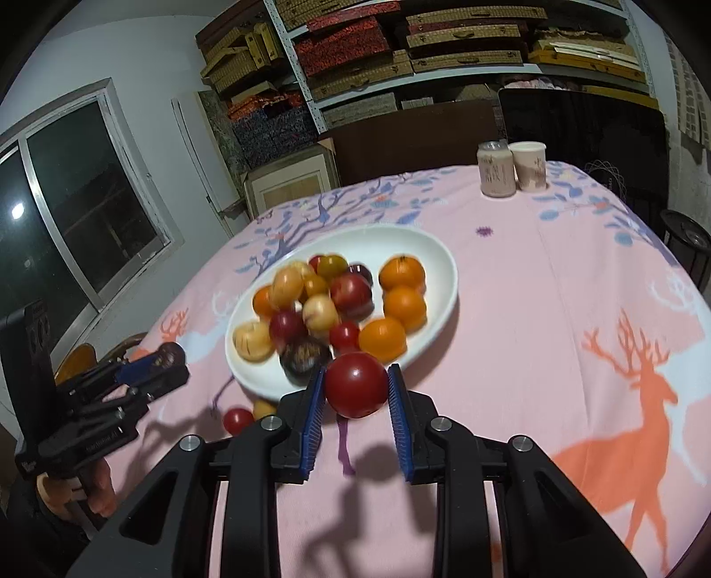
Depth-wise, of the red fruit near (x=356, y=383) and the point at (x=363, y=85), the nearer is the red fruit near (x=356, y=383).
Of the point at (x=492, y=114) and the paper cup near (x=529, y=167), the more remote from the camera is the point at (x=492, y=114).
From where the picture was taken, the drink can near (x=495, y=170) is about 37.4 centimeters away.
From the viewpoint of this photo, the point at (x=198, y=214) is 132.4 centimeters away.
Between the point at (x=203, y=258) and the point at (x=349, y=394), the lens is nearest to the point at (x=349, y=394).
The camera sees the point at (x=476, y=320) at a depth of 23.4 centimeters.
